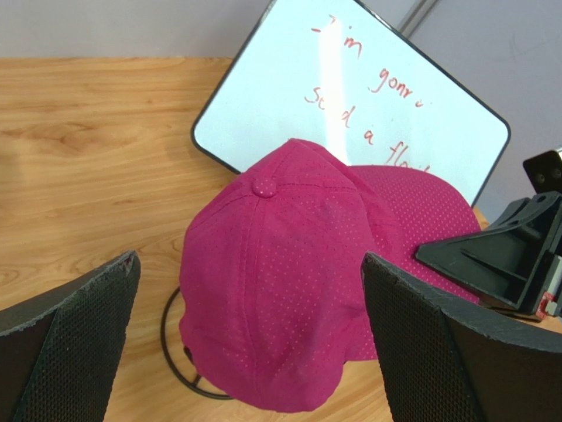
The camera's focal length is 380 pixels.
If I'm looking through this camera, how far away is the point at x=427, y=98, in m? Format: JSON
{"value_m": 0.578}
At what distance from the camera does the point at x=181, y=133 appear, in m? Format: JSON
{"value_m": 0.555}
If I'm looking through this camera, how far away is the point at x=411, y=166, in m? Format: JSON
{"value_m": 0.574}
Compute the depth of the point at x=436, y=266 in camera coordinates. Report lengths in m. Format: JSON
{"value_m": 0.304}
